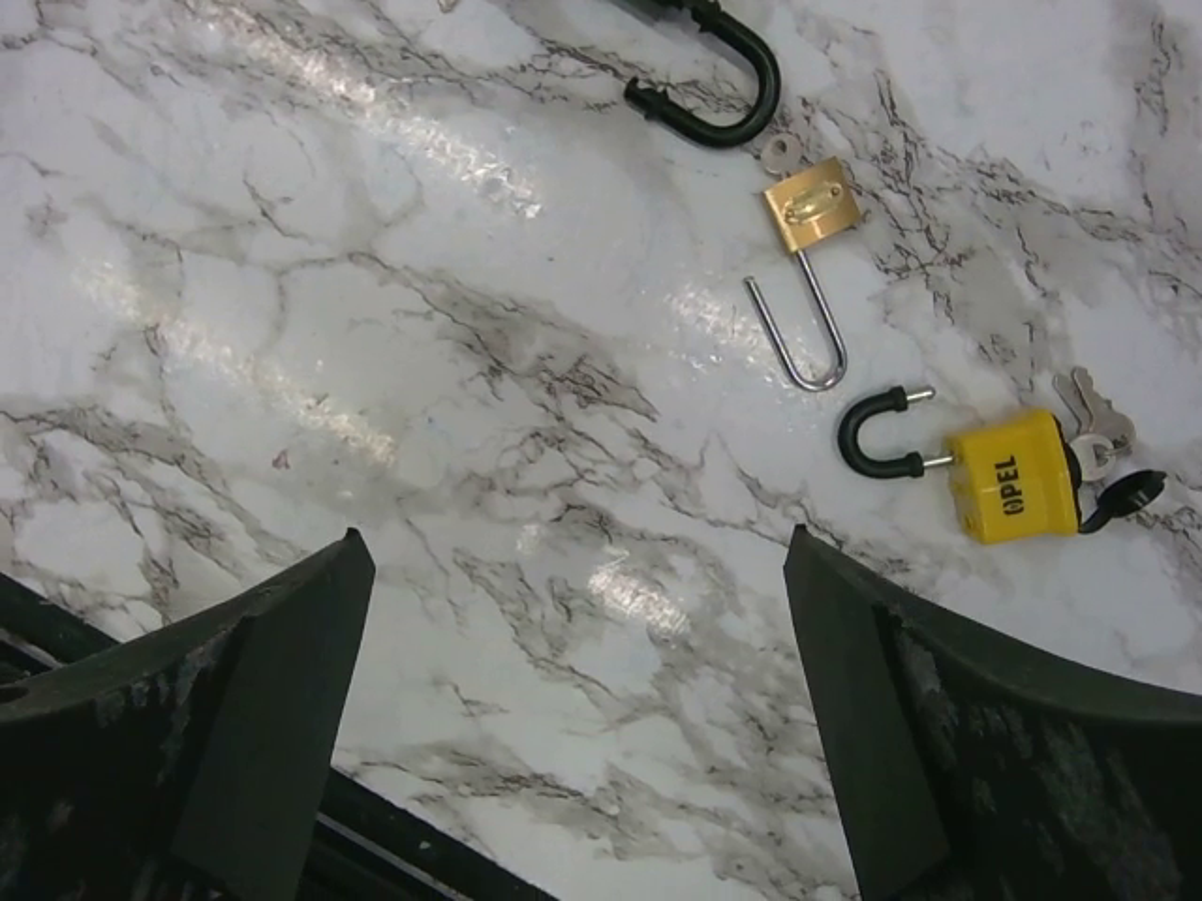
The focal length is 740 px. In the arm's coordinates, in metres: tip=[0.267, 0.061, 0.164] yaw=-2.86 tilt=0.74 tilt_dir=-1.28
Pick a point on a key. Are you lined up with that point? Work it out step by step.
Key: at (1109, 423)
Spot straight below the gripper: (593, 453)
Gap right in the image ≈ 0.208 m
Gap up in the image ≈ 0.011 m
Image right, in the arm's axes = (cos(yaw), sin(yaw)) = (cos(-2.86), sin(-2.86)) = (-0.961, -0.278)
Image up, in the arm's axes = (-sin(yaw), cos(yaw)) = (0.278, -0.961)
Move = gap right × image right + gap up × image up = 0.208 × (-0.961, -0.278) + 0.011 × (0.278, -0.961) = (-0.197, -0.068) m
New position = tip + move = (0.267, 0.061) + (-0.197, -0.068) = (0.070, -0.007) m
Distance to move = √((-0.197)² + (-0.068)²) = 0.208 m
Lined up (within 0.02 m)? 0.208 ≥ 0.02, so no
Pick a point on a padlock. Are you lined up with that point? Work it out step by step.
Padlock: at (1017, 470)
Spot straight below the gripper: (593, 453)
Gap right in the image ≈ 0.158 m
Gap up in the image ≈ -0.004 m
Image right, in the arm's axes = (cos(yaw), sin(yaw)) = (cos(-2.86), sin(-2.86)) = (-0.961, -0.278)
Image up, in the arm's axes = (-sin(yaw), cos(yaw)) = (0.278, -0.961)
Move = gap right × image right + gap up × image up = 0.158 × (-0.961, -0.278) + (-0.004) × (0.278, -0.961) = (-0.153, -0.040) m
New position = tip + move = (0.267, 0.061) + (-0.153, -0.040) = (0.114, 0.021) m
Distance to move = √((-0.153)² + (-0.040)²) = 0.158 m
Lined up (within 0.02 m)? 0.158 ≥ 0.02, so no
